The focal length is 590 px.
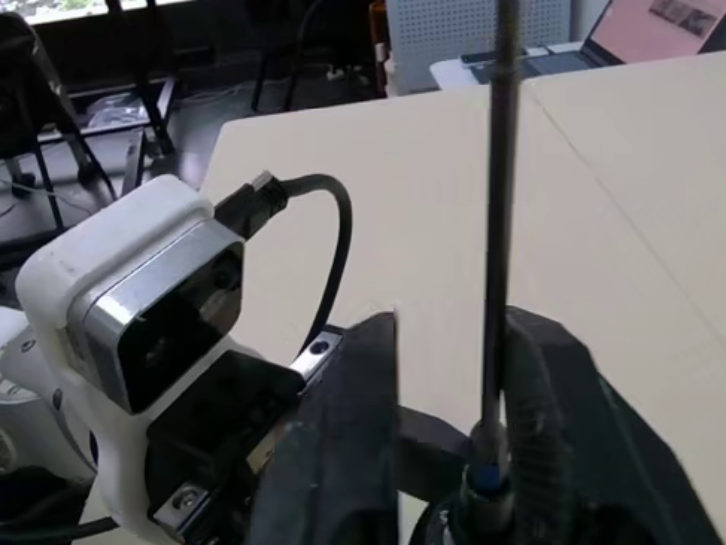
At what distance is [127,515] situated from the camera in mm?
169

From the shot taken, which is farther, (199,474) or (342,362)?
(199,474)

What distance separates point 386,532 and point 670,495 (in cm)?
3.1

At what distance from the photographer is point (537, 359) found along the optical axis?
0.251 ft

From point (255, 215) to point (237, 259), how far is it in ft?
0.086

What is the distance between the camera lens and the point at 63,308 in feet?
0.414

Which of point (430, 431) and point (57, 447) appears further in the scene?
point (57, 447)

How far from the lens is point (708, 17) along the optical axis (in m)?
0.885

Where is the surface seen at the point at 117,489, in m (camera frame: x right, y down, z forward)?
(-0.069, 0.061, 0.166)

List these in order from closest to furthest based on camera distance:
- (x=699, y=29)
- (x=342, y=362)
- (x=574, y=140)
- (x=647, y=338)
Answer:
(x=342, y=362), (x=647, y=338), (x=574, y=140), (x=699, y=29)

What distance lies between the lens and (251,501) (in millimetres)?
157

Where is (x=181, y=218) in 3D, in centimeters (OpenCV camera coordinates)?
(-4.3, -1.3, 14.3)

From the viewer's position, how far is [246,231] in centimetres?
17.1

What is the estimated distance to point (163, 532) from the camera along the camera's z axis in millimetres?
175

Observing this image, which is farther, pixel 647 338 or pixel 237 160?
pixel 237 160

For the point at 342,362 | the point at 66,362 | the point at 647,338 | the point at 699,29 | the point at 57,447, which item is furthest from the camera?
the point at 699,29

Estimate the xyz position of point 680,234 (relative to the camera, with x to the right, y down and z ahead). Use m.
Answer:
(0.246, -0.029, 0.440)

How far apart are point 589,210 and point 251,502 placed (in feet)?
1.354

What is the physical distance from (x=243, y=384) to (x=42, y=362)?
0.326ft

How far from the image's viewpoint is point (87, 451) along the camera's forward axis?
213 mm

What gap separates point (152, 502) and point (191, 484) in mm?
24

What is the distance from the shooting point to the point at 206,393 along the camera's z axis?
0.170 meters

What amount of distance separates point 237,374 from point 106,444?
40 millimetres
